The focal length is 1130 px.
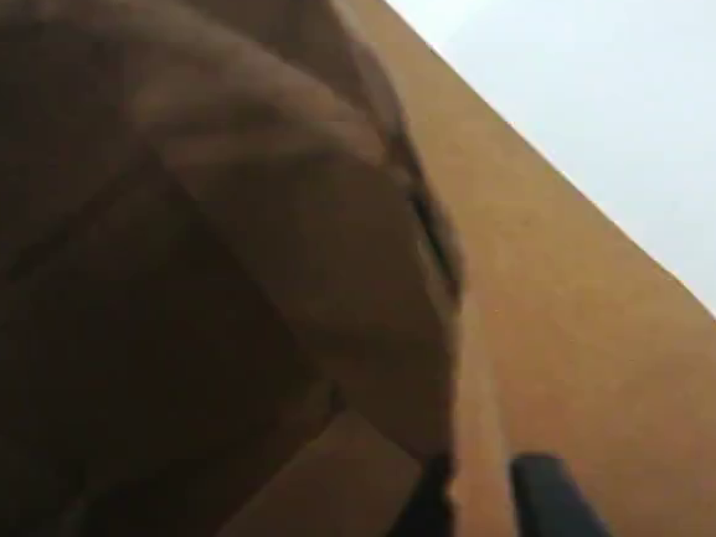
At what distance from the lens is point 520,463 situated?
4.47 inches

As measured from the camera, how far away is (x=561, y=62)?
0.401 m

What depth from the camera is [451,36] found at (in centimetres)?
43.2

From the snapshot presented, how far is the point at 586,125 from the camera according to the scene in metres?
0.382

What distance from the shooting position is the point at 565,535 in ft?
0.313

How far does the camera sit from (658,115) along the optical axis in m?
0.370

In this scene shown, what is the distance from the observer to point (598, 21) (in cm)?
40.3
